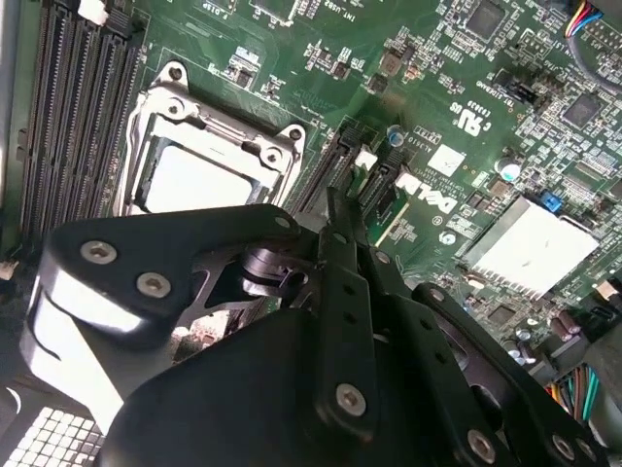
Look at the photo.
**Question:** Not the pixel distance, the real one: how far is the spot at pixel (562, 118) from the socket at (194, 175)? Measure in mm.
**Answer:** 164 millimetres.

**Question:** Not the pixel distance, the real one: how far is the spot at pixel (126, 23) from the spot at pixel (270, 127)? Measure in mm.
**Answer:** 68 millimetres.

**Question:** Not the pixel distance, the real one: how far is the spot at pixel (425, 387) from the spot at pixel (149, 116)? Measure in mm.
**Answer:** 153 millimetres.

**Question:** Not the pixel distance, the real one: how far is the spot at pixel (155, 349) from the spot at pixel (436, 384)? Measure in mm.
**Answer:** 56 millimetres.

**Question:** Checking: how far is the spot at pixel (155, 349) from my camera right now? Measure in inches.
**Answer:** 2.9 inches.

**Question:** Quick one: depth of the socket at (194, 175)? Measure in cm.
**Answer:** 17.8 centimetres.

